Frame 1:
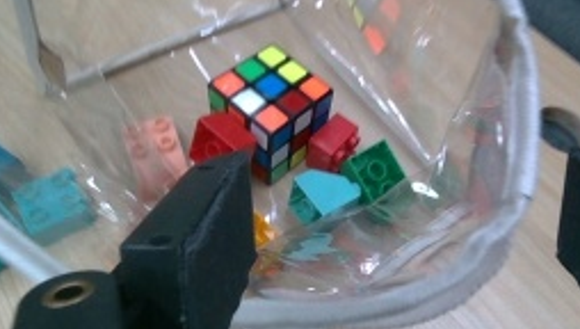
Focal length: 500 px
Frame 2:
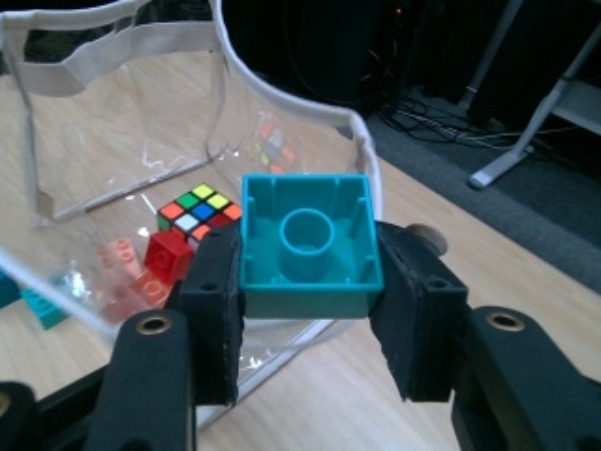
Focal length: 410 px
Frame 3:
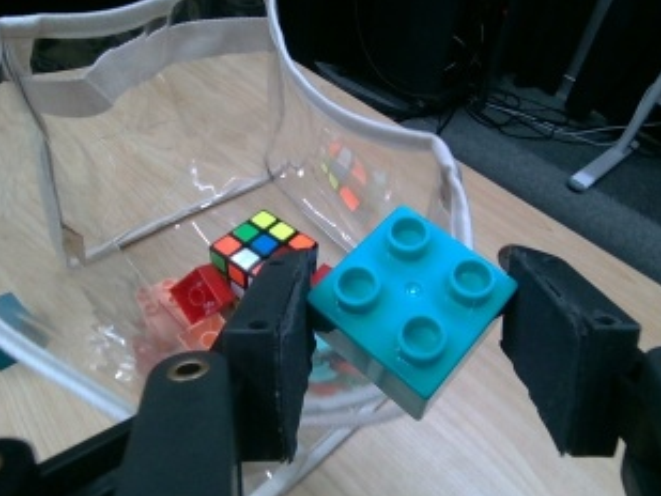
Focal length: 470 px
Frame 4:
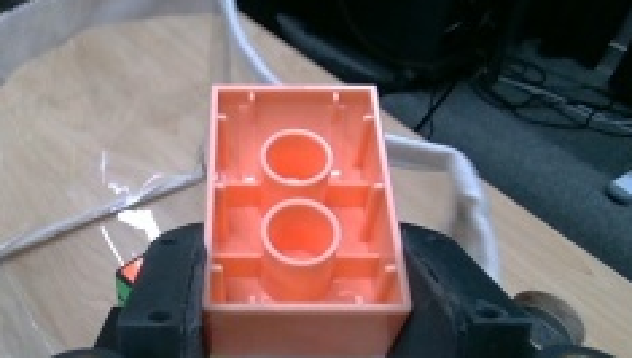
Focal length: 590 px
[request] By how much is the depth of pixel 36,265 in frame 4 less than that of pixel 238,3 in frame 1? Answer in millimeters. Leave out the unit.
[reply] 78
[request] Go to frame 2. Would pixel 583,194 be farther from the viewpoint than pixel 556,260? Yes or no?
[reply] yes
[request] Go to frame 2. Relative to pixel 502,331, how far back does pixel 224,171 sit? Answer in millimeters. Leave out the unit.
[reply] 400
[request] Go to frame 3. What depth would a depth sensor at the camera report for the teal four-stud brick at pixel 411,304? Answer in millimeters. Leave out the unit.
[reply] 89
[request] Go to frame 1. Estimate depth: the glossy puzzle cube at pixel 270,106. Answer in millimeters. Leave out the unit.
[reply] 302
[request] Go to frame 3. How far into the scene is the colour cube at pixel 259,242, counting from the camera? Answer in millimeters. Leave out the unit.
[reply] 341
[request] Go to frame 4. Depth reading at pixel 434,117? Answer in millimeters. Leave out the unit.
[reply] 1785
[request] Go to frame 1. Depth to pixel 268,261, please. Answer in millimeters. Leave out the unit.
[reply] 300
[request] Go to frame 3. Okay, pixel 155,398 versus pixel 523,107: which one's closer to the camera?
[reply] pixel 155,398
